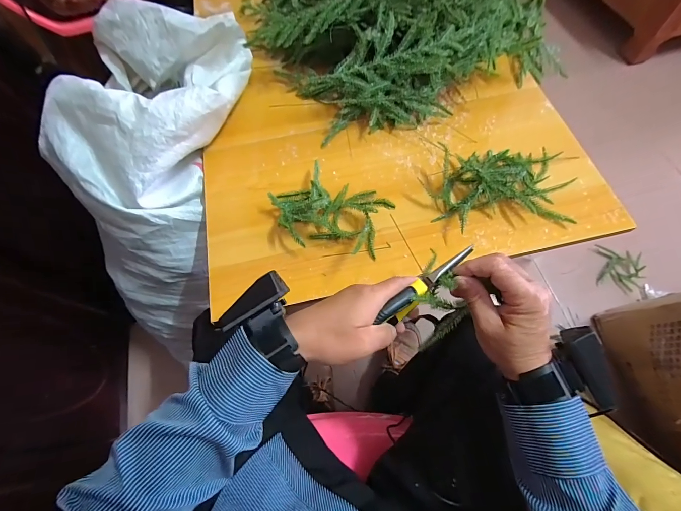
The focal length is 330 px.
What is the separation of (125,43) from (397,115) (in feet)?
1.85

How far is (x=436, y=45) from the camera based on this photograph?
1.616ft

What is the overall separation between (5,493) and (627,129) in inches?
93.47

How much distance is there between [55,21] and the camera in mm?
700

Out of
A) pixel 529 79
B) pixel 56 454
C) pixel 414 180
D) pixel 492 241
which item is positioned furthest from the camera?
pixel 56 454

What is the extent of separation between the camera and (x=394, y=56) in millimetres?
499

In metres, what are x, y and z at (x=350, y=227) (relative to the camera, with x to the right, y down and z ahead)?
(0.014, -0.042, 0.479)

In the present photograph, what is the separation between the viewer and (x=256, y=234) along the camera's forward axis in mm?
475

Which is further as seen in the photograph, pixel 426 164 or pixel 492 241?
pixel 426 164

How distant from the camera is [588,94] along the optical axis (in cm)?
154.8

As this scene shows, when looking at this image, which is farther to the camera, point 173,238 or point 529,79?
point 529,79

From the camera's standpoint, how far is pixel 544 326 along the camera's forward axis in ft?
0.98

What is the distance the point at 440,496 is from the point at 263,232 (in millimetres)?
401

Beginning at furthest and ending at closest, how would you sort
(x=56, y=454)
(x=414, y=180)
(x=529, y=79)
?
(x=56, y=454) → (x=529, y=79) → (x=414, y=180)

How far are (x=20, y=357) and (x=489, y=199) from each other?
34.78 inches

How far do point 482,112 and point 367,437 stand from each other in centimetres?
57.4

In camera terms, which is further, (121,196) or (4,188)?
(4,188)

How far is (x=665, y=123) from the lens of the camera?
1.41 metres

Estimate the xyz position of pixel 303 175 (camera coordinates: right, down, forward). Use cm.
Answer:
(-5.9, -12.8, 52.0)

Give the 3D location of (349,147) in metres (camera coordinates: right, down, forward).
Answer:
(0.014, -0.176, 0.536)

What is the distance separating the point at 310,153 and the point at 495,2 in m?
0.37

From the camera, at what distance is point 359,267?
44.9 centimetres

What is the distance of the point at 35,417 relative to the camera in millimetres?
642
